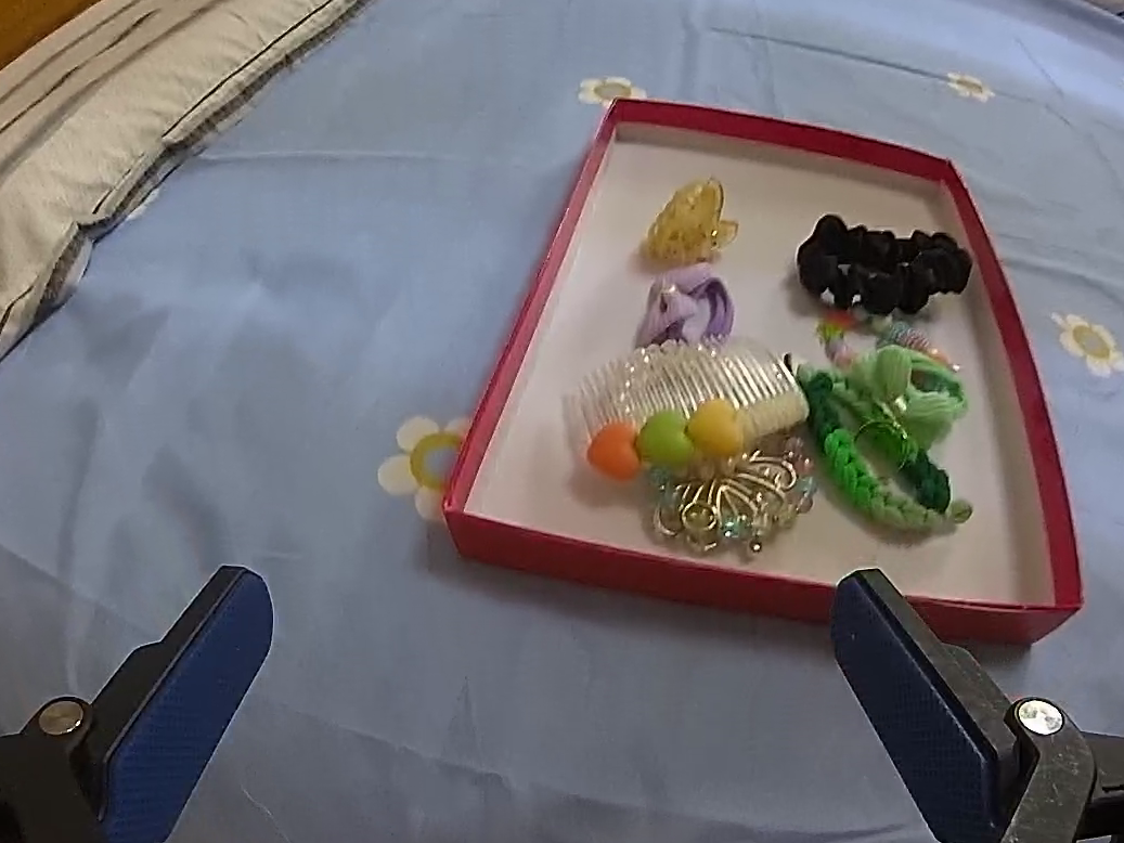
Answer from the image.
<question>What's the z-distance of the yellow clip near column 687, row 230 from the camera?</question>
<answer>Approx. 11.8 in.</answer>
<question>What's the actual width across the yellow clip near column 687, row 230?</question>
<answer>Approx. 1.8 in.</answer>
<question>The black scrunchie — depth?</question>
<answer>Approx. 11.7 in.</answer>
